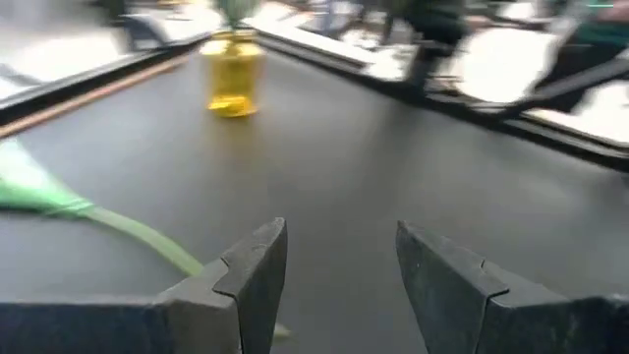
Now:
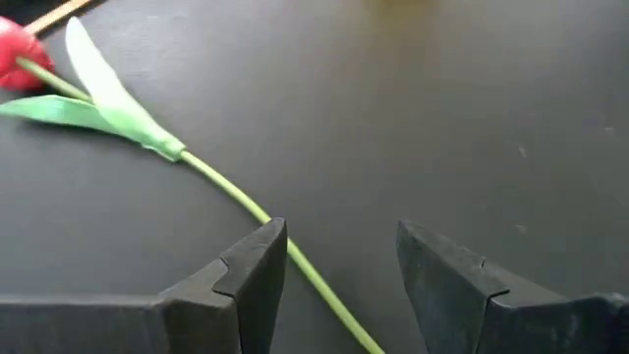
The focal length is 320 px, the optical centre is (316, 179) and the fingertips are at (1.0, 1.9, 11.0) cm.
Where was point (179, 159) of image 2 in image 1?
[81, 216]
